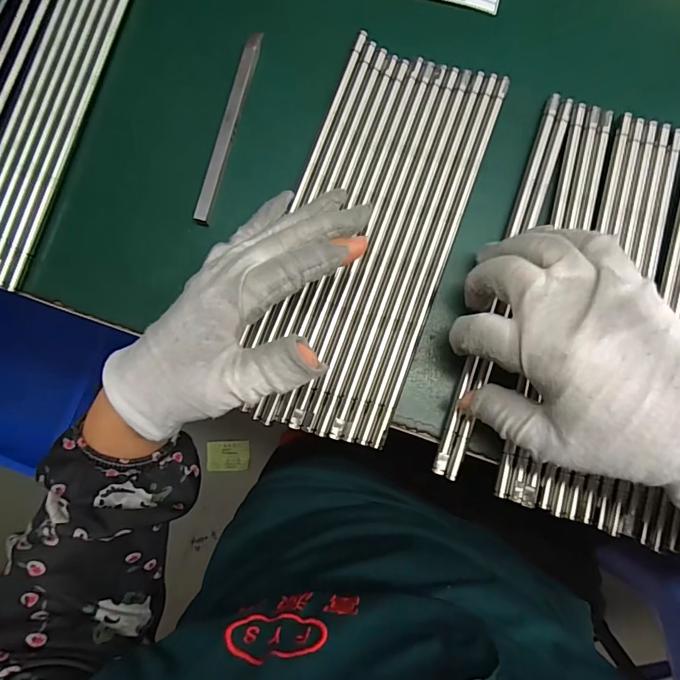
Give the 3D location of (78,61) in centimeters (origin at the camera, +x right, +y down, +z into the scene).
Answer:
(-17.2, -18.4, 28.7)

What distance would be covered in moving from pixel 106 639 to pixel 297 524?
0.523 feet

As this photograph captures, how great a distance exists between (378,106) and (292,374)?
19.0cm

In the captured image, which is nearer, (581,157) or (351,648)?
(351,648)

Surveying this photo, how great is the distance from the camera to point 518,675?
8.29 inches

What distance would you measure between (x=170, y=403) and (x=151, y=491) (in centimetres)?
5.9

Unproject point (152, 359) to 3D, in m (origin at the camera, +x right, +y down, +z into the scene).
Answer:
(-0.090, 0.009, 0.209)

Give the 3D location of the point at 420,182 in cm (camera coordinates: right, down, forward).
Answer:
(5.0, -9.8, 27.1)

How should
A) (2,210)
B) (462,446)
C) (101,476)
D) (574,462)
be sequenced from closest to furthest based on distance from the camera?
(574,462) → (101,476) → (462,446) → (2,210)

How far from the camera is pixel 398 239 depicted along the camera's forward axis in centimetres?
26.6

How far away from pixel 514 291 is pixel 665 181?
151mm

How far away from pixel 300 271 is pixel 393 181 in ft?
0.342

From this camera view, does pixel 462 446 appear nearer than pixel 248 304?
No

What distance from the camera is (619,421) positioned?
182mm

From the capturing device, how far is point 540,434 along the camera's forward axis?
0.204 m

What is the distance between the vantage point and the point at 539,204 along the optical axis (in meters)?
0.267

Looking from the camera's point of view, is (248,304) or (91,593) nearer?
(248,304)

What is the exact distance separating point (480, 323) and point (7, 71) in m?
0.338

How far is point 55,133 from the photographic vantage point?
0.916ft

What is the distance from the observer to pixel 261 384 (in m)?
0.196

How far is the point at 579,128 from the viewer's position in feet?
0.894

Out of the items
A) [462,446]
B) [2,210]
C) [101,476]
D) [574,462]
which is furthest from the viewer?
[2,210]

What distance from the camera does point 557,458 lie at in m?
0.201
